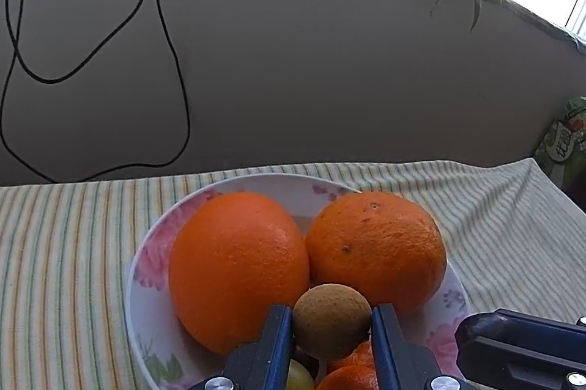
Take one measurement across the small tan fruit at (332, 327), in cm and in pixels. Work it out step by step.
True size ≈ 2.5 cm
Edges: (332, 283), (332, 359)
Size in pixels = 359 - 283 = 76 px
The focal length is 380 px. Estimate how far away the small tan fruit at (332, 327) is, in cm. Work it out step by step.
Distance from the camera = focal length · true size / size in pixels = 380 · 2.5 / 76 = 12.5 cm
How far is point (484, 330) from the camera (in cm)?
13.9
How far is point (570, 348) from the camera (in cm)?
12.7
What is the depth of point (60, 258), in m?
0.181
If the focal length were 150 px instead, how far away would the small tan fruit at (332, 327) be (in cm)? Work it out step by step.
Distance from the camera = focal length · true size / size in pixels = 150 · 2.5 / 76 = 4.9 cm
